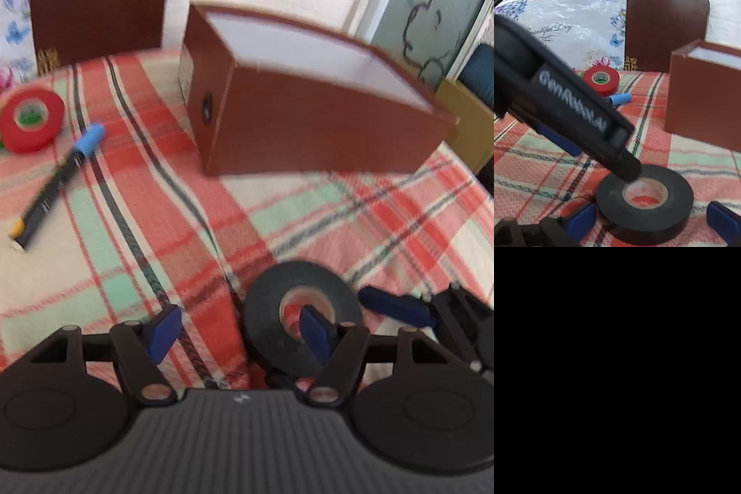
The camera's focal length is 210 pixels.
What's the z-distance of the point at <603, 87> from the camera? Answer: 37.5 cm
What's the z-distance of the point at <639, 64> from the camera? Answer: 53.0 cm
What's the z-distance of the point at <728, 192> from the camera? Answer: 15.9 cm
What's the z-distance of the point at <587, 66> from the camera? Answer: 56.5 cm
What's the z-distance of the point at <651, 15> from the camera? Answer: 47.1 cm
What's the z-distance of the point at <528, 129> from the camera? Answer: 27.6 cm
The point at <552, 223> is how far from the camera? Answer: 8.1 cm
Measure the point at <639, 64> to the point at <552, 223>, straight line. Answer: 49.6 cm
